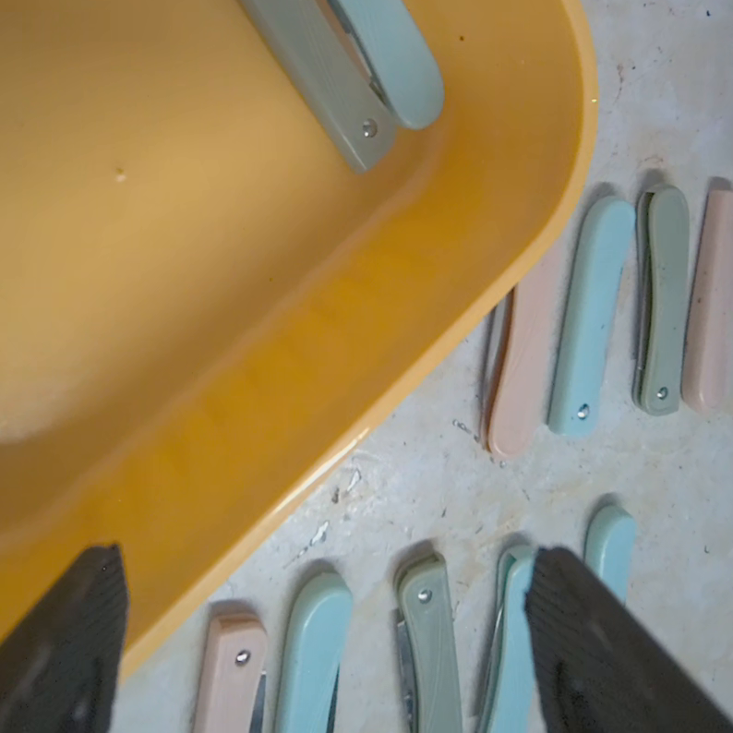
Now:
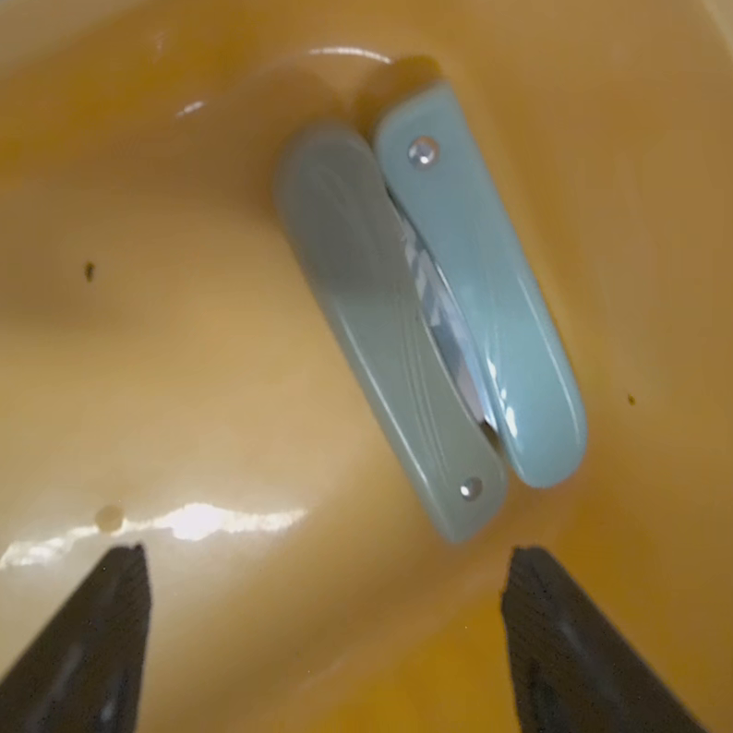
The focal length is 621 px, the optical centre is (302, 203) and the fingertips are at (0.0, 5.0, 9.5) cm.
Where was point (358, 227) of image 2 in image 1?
out of view
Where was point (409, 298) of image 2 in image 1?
out of view
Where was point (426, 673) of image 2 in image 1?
[368, 268]
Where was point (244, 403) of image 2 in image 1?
[202, 85]
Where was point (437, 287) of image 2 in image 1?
out of view
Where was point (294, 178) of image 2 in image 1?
out of view
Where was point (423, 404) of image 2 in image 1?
[326, 68]
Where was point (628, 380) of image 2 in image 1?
[456, 24]
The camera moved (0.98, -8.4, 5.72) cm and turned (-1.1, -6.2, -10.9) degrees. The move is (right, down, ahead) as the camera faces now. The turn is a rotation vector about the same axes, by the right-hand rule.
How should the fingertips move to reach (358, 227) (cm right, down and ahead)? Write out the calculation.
Same point in image 1: out of view, so can't triangulate
Depth by eye ≈ 13.2 cm
Right of the camera = (x − centre x) × depth / focal length = (358 − 302) × 13.2 / 621 = 1.2 cm
Down from the camera = (y − centre y) × depth / focal length = (227 − 203) × 13.2 / 621 = 0.5 cm
Offset = (right, down, depth) − fingertips = (1.2, 0.5, 13.2) − (0.0, 5.0, 9.5) = (1.2, -4.5, 3.7) cm
Between the fingers? no
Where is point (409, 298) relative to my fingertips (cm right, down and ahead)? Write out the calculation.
Same point in image 1: out of view, so can't triangulate
Depth by eye ≈ 13.8 cm
Right of the camera = (x − centre x) × depth / focal length = (409 − 302) × 13.8 / 621 = 2.4 cm
Down from the camera = (y − centre y) × depth / focal length = (298 − 203) × 13.8 / 621 = 2.1 cm
Offset = (right, down, depth) − fingertips = (2.4, 2.1, 13.8) − (0.0, 5.0, 9.5) = (2.4, -2.9, 4.3) cm
Between the fingers? no
